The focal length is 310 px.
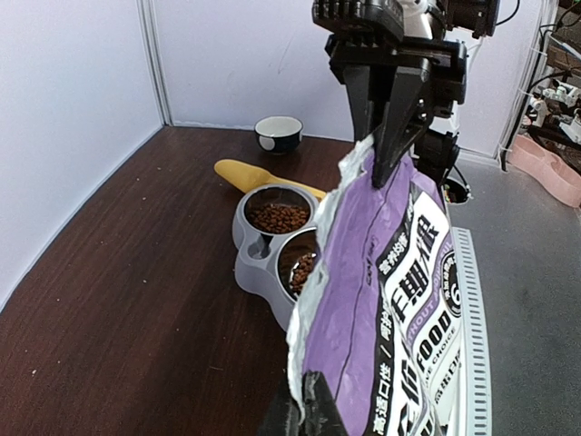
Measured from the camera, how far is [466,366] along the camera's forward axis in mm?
348

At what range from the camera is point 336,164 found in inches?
26.85

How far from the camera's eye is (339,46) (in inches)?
7.41

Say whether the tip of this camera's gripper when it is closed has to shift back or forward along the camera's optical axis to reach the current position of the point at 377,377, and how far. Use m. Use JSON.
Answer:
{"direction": "forward", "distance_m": 0.034}

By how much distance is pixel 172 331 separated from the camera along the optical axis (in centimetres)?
39.5

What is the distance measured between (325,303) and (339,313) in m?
0.015

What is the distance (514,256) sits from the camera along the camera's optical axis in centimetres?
48.5

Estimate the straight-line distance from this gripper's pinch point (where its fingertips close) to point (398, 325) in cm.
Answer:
10.9

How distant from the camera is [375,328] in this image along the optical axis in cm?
14.5

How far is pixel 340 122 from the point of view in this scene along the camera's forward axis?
788mm

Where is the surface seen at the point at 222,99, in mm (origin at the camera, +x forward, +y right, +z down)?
(818, -219, -372)

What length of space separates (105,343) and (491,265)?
2.127 feet

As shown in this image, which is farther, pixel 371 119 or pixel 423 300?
pixel 423 300

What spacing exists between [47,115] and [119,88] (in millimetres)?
242

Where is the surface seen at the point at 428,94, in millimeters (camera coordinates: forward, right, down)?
(185, 90, -92)

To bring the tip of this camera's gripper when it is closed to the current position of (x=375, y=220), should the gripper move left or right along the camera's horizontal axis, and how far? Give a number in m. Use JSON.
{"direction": "right", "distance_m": 0.049}

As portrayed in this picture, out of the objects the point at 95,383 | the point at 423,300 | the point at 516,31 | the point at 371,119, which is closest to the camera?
the point at 371,119

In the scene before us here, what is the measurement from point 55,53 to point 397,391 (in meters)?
0.785

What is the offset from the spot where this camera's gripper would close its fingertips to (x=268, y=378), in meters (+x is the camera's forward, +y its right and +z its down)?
(0.261, -0.039, 0.137)

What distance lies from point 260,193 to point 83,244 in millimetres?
375

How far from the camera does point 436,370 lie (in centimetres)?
22.0

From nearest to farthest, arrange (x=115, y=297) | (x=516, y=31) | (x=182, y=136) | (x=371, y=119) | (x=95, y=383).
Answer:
1. (x=371, y=119)
2. (x=95, y=383)
3. (x=115, y=297)
4. (x=516, y=31)
5. (x=182, y=136)

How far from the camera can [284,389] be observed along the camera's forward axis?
3.12 inches

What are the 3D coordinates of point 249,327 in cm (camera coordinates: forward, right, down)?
(40.5, -6.8, 13.8)

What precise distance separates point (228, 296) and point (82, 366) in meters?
0.255

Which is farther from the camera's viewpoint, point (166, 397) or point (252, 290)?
point (252, 290)

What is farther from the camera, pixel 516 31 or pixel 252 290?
pixel 516 31
